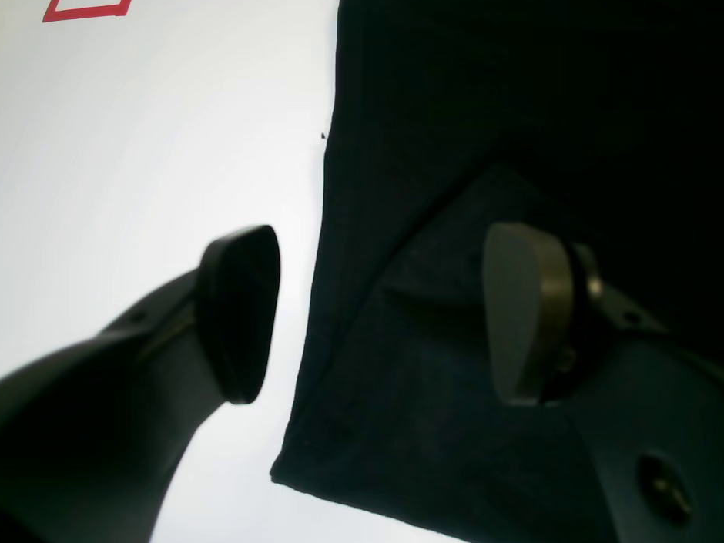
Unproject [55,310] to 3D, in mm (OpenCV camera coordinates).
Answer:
(-188, 24, 271)

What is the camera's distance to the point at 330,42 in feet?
0.83

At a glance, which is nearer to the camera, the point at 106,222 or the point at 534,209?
the point at 534,209

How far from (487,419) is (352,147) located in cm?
15.1

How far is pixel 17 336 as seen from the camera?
27.6 centimetres

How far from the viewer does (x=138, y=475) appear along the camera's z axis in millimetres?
72

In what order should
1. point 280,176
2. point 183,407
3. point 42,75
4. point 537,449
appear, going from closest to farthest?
1. point 183,407
2. point 537,449
3. point 280,176
4. point 42,75

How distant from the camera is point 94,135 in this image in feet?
1.00

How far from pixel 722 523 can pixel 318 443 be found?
154 millimetres

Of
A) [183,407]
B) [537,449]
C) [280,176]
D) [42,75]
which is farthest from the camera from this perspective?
[42,75]

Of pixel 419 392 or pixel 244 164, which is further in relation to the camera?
pixel 244 164

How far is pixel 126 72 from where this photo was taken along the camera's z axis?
12.34 inches

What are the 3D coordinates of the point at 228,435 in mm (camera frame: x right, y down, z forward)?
(-64, 80, 206)

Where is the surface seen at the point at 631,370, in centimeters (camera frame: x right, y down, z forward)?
(4.6, 1.7, 6.8)

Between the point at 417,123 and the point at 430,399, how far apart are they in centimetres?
13.8

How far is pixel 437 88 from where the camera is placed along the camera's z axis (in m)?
0.22

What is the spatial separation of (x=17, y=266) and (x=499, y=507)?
1.078 feet

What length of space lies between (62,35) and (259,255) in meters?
0.38

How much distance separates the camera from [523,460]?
15.8 cm

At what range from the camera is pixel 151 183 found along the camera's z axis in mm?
273

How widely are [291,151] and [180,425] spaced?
0.19 metres

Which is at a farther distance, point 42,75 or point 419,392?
point 42,75

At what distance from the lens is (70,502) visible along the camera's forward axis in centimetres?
6.0
